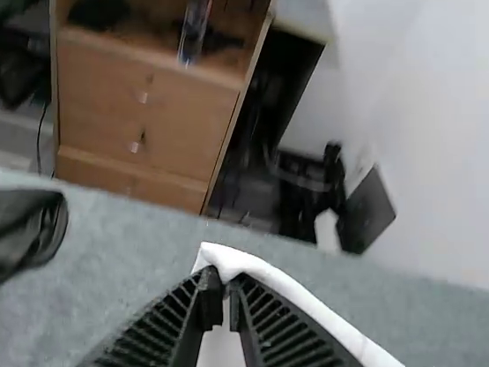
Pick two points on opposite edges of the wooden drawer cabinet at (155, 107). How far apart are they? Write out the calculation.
Real span ≈ 52.6 cm
Opposite edges: (55, 107), (240, 107)
Span in the image = 240 - 55 = 185 px
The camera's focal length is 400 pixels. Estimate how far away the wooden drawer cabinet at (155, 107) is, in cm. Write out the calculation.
Depth = focal length * real span / span in the image = 400 * 52.6 / 185 = 113.7 cm
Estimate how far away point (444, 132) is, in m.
1.036
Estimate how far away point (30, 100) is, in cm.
165.7
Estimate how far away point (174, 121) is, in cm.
115.5
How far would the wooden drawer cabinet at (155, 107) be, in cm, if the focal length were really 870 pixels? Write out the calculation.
Depth = focal length * real span / span in the image = 870 * 52.6 / 185 = 247.4 cm
